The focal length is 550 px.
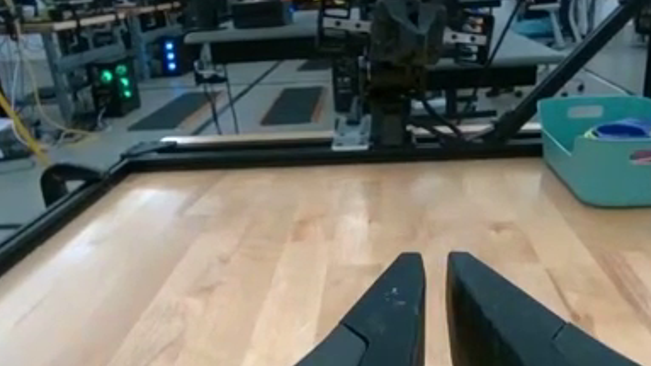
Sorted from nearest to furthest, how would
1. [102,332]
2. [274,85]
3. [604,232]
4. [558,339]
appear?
[558,339], [102,332], [604,232], [274,85]

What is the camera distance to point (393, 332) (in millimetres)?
72

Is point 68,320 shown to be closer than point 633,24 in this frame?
Yes

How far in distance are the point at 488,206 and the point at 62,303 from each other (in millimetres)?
412

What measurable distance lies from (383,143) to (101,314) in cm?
42.9

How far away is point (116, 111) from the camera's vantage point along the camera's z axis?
498.0cm

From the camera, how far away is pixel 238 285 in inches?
18.78

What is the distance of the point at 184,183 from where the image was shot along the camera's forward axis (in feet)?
2.40

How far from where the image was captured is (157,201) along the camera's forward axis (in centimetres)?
67.9

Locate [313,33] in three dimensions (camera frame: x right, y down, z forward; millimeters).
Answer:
(-20, -295, 1102)

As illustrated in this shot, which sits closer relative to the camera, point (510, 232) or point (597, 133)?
point (510, 232)

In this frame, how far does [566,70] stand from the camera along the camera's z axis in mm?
680

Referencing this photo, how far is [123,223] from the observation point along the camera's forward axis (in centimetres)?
62.5

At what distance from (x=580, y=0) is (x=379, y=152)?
4.06 meters

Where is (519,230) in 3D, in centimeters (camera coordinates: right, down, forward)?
(19.0, 4.7, 52.1)

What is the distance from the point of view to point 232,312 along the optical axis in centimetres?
43.8

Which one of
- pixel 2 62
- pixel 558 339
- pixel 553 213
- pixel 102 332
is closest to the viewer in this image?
pixel 558 339

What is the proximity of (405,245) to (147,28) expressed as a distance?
226.89 inches

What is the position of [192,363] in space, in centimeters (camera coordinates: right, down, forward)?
(-8.9, 12.2, 38.2)

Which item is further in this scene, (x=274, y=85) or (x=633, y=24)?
(x=274, y=85)

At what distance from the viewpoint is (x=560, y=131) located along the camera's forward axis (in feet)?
2.26

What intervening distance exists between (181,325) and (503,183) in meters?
0.40

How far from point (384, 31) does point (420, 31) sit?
0.04m
